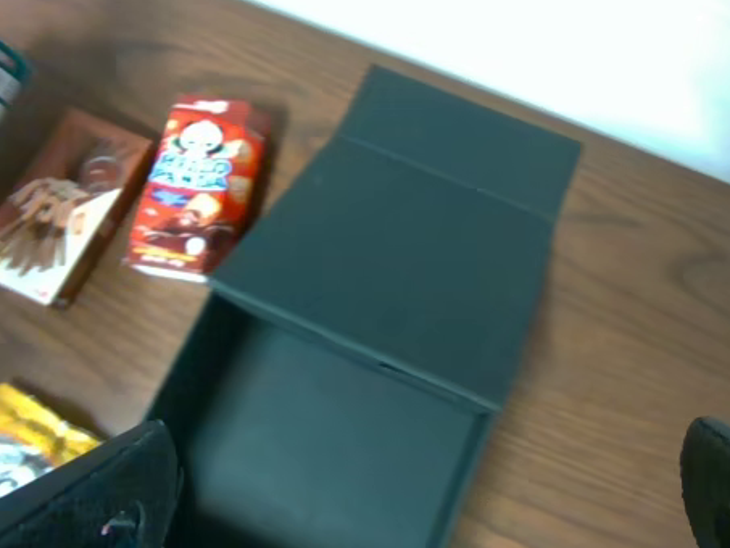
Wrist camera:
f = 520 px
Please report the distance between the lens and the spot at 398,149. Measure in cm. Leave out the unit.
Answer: 44.3
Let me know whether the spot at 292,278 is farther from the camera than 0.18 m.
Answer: yep
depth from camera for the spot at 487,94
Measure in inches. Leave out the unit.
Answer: 17.9
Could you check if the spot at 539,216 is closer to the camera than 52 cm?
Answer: yep
